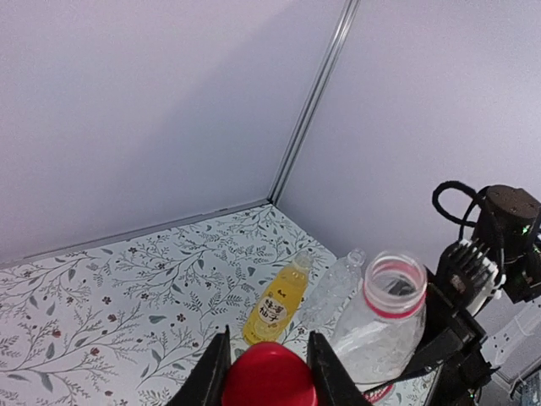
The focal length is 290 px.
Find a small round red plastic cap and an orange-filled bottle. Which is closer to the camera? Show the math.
Small round red plastic cap: at (269, 375), depth: about 8.0 cm
Orange-filled bottle: at (273, 312), depth: about 43.1 cm
Comparison: 8.0 < 43.1
Answer: small round red plastic cap
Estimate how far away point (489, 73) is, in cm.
50.9
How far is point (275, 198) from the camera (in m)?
1.004
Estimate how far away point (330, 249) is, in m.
0.897
